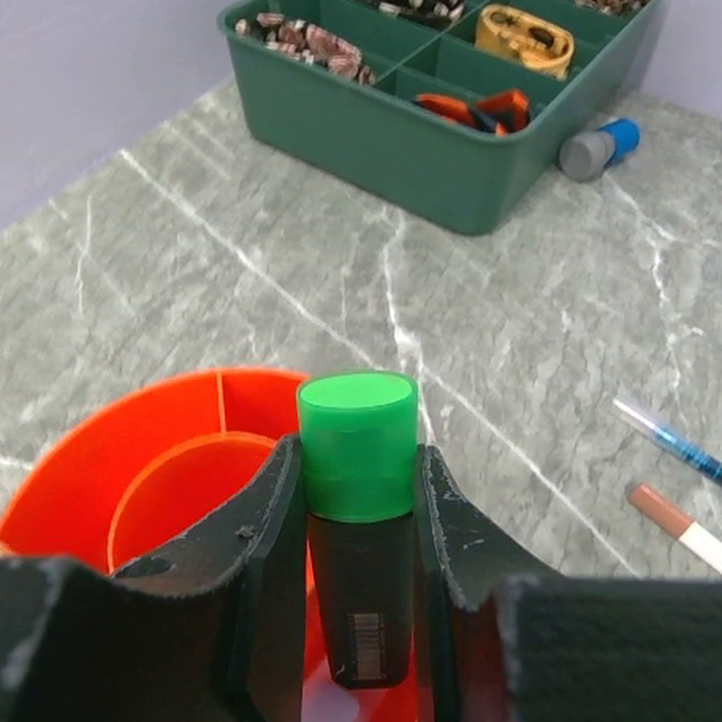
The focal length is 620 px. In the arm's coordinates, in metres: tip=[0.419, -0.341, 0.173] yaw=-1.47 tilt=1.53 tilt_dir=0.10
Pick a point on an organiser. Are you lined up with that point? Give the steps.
Organiser: pixel (461, 178)
Spot straight below the gripper: (369, 457)
Offset right in the picture ≈ 0.047 m
Offset up in the picture ≈ 0.261 m
Picture right, in the arm's axes = (cos(yaw), sin(yaw)) = (cos(-1.47), sin(-1.47)) = (0.101, -0.995)
Picture up, in the arm's axes = (-sin(yaw), cos(yaw)) = (0.995, 0.101)
Move = offset right × picture right + offset up × picture up = 0.047 × (0.101, -0.995) + 0.261 × (0.995, 0.101) = (0.264, -0.020) m
New position = tip + move = (0.419, -0.341) + (0.264, -0.020) = (0.683, -0.361) m
Length of the move = √(0.264² + (-0.020)²) = 0.265 m
Lined up (within 0.02 m)? 0.265 ≥ 0.02, so no
